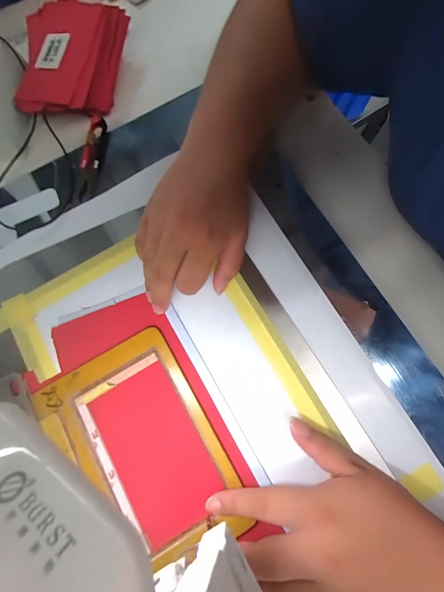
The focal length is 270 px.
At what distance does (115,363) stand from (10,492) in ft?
0.609

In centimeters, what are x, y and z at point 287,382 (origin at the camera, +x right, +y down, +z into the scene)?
(6.4, 8.3, 26.3)

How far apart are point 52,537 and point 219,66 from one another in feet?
1.253

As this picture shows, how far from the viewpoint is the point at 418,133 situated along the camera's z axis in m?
0.217

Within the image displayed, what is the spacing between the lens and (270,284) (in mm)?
290

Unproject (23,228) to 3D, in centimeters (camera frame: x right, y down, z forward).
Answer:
(-22.8, -7.8, 31.2)

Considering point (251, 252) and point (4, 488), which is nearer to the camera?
point (4, 488)

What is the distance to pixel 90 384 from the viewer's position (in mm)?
263

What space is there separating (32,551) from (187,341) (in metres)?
0.204

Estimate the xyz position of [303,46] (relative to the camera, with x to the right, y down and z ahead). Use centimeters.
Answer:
(8.3, -25.7, 27.9)

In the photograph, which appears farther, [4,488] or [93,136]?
[93,136]

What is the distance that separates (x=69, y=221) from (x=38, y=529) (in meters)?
0.296

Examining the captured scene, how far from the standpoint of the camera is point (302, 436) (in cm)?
23.2

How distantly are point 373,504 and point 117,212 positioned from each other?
353 mm

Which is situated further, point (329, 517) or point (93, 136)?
point (93, 136)

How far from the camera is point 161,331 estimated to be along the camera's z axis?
27.5cm

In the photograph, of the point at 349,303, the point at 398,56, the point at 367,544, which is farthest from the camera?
the point at 349,303

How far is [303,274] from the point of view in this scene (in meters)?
0.285

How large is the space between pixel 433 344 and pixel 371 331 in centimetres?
10.6

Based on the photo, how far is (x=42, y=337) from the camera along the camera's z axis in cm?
27.9

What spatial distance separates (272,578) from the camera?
0.639 feet

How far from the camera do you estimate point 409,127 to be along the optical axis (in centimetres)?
22.5

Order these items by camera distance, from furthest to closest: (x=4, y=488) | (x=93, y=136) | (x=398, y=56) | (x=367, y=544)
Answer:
(x=93, y=136)
(x=398, y=56)
(x=367, y=544)
(x=4, y=488)
